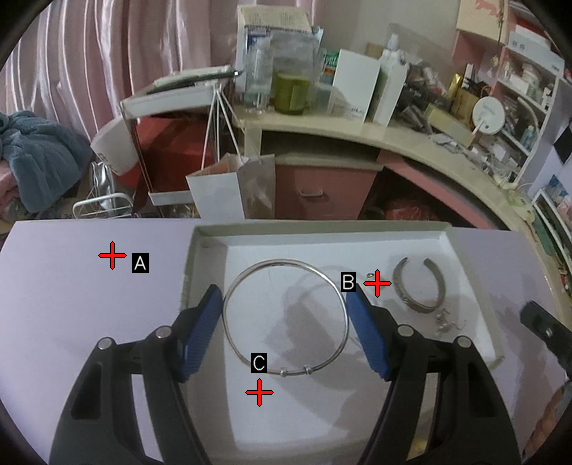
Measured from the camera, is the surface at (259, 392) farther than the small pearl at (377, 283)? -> nope
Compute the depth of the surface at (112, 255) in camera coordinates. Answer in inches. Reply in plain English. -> The surface at (112, 255) lies at roughly 7.0 inches from the camera.
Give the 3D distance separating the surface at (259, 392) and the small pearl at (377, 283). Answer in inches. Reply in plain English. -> Between the surface at (259, 392) and the small pearl at (377, 283), the distance is 5.5 inches.
